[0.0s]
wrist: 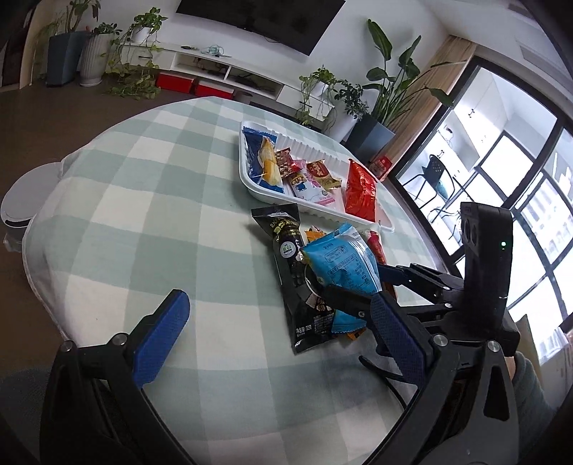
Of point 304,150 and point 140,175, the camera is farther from point 304,150.
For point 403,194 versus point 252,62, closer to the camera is point 252,62.
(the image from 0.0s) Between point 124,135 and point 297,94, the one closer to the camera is point 124,135.
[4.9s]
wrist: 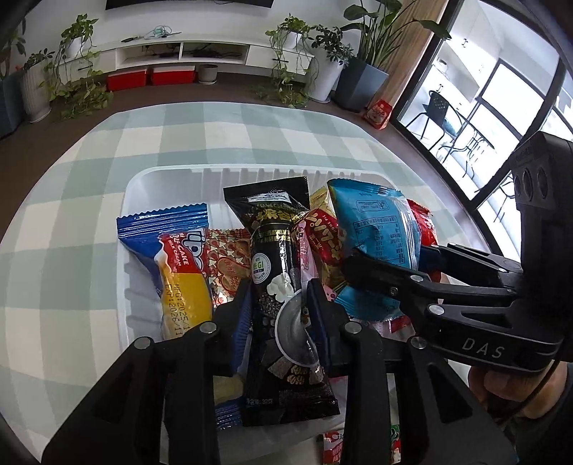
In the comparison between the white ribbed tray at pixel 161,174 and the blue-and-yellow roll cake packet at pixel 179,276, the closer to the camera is the blue-and-yellow roll cake packet.
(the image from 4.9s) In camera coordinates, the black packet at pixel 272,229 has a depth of 0.13 meters.
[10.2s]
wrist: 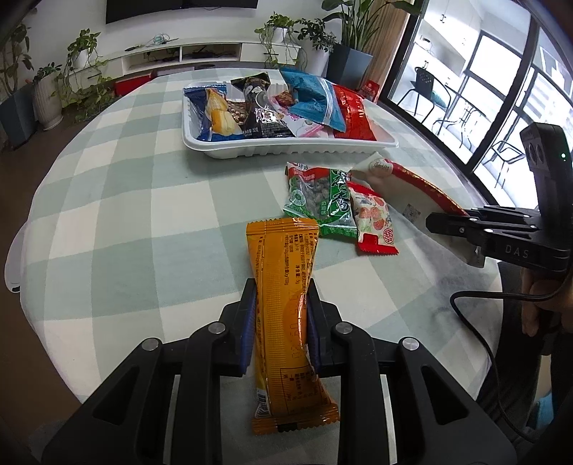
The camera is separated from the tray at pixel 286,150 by 0.24 meters.
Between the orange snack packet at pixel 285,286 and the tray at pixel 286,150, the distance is 0.18 meters.
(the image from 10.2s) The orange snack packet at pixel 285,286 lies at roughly 0.12 meters from the camera.
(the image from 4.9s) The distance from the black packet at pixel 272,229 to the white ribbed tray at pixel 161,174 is 0.11 meters.
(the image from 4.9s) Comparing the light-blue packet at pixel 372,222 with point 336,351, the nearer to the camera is point 336,351.
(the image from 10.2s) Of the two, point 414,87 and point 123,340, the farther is point 414,87.
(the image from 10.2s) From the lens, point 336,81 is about 1.86 meters away.
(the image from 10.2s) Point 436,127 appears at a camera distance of 2.15 meters.
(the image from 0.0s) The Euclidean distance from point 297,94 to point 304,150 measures 1.68 meters.
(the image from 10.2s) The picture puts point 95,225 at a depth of 0.15 meters.
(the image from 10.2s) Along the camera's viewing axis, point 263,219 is 0.19 meters out.
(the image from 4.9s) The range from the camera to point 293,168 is 0.20 meters.
